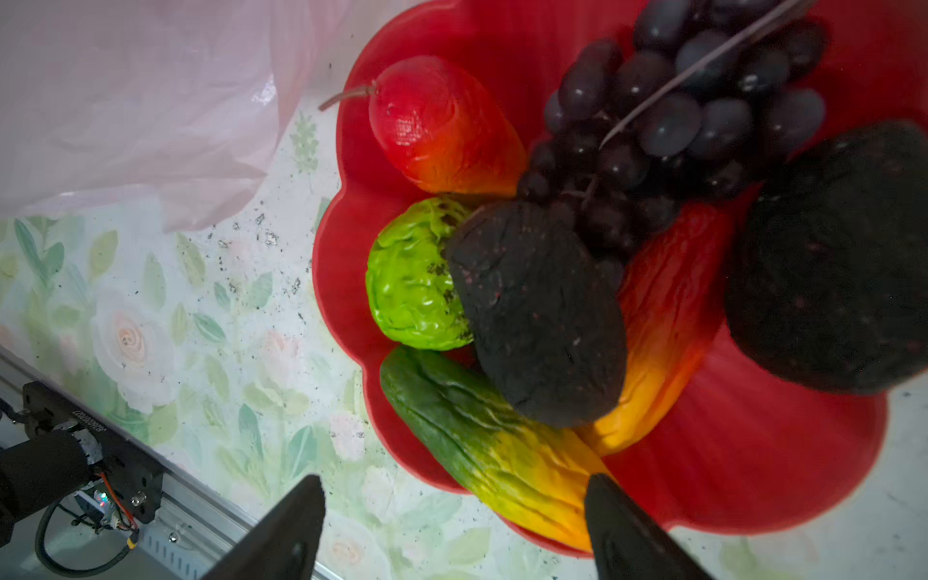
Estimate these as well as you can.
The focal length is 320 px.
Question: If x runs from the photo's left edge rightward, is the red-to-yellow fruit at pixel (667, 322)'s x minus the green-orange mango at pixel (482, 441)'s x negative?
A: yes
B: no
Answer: B

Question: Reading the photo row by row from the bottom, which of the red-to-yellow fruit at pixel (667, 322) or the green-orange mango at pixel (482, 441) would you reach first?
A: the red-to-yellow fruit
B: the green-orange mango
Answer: B

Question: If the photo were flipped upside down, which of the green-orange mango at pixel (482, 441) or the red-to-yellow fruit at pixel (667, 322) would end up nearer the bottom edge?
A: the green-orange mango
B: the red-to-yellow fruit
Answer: B

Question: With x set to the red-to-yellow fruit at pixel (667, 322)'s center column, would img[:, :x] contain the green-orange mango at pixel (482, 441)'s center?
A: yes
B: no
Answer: A

